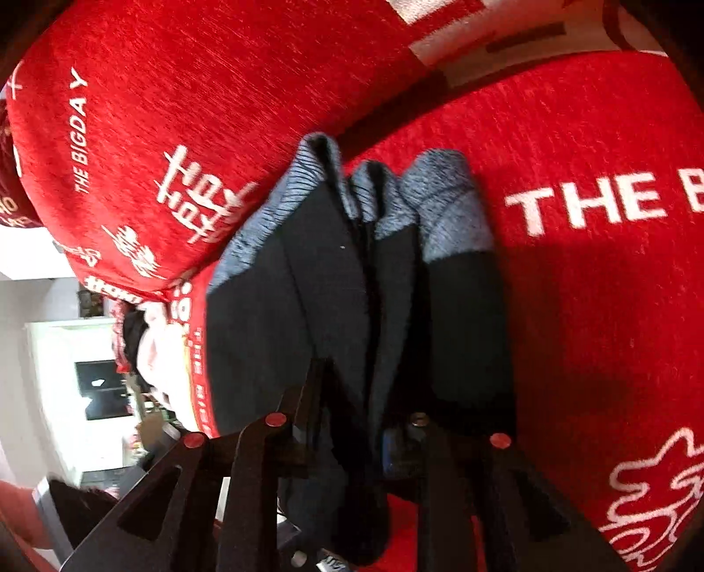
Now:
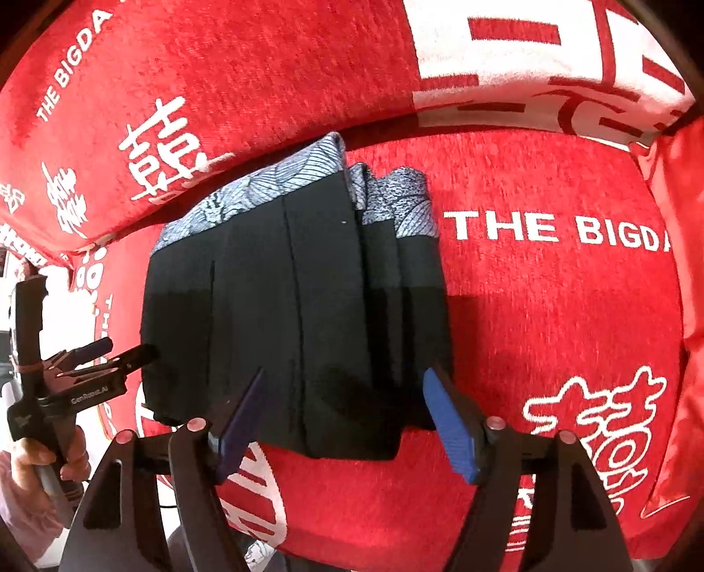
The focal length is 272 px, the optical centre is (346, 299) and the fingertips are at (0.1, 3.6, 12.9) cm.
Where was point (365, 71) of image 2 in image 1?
[339, 45]
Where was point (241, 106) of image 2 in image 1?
[238, 135]
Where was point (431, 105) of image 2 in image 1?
[443, 55]
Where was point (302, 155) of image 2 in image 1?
[287, 174]
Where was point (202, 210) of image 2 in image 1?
[233, 252]
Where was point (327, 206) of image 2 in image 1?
[320, 229]
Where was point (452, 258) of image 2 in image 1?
[527, 268]
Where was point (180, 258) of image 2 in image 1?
[227, 302]
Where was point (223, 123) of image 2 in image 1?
[231, 156]
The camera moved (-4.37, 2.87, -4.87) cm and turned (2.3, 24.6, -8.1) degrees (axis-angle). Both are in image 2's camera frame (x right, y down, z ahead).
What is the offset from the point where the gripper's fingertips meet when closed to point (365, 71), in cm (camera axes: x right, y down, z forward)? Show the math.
In image 1: (339, 45)
Lens distortion: significant, but it mostly cancels in the depth
With the camera's turn undone = (339, 45) rotated by (-2.3, -24.6, 8.1) degrees = (255, 39)
Shift in x = 255 - 365 = -110 px
Pixels from centre = 255 - 346 = -91 px
Depth = (focal length × move right - pixels from centre × move ahead) / shift = (272 × (-4.37) - (-91) × (-4.87)) / (-110) = (-1188.64 - 443.17) / (-110) = -1631.81 / (-110) = 14.8 cm
Right of the camera ≈ 1.5 cm
Down from the camera ≈ -16.9 cm
From the fingertips = (right, down, depth) - fingertips = (1.5, -16.9, 14.8) - (0.1, 3.6, 12.9) = (1.4, -20.5, 1.9) cm
Is that point where the fingertips would close? no
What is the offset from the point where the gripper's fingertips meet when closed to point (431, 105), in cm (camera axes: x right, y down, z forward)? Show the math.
In image 1: (443, 55)
Lens distortion: too large to triangulate
Depth by eye ≈ 17.8 cm
Right of the camera ≈ 7.3 cm
Down from the camera ≈ -16.5 cm
From the fingertips = (right, down, depth) - fingertips = (7.3, -16.5, 17.8) - (0.1, 3.6, 12.9) = (7.2, -20.1, 4.9) cm
Is that point where the fingertips would close? no
